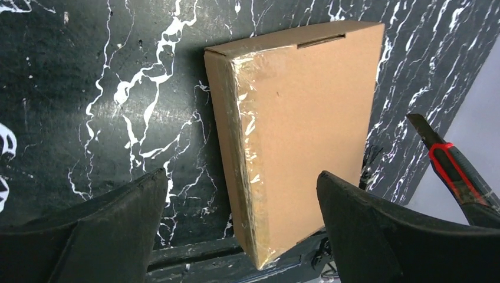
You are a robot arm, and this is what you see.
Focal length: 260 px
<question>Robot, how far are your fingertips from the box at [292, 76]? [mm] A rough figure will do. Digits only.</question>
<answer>116</answer>
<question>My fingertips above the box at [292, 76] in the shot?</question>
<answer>No</answer>
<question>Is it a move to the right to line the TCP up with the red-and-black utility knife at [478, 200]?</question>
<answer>Yes</answer>
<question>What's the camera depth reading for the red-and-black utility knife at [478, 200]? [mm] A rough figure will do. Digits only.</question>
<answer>258</answer>
